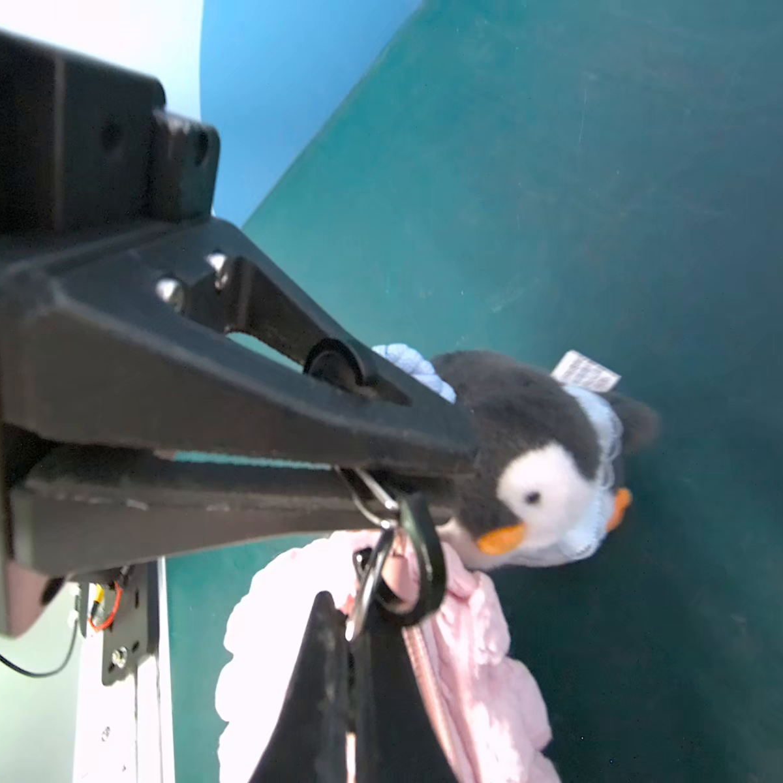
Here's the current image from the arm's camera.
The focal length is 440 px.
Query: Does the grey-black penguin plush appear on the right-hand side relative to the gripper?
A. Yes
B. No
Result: A.
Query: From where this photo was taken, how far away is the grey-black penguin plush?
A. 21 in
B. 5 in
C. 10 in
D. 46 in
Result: B.
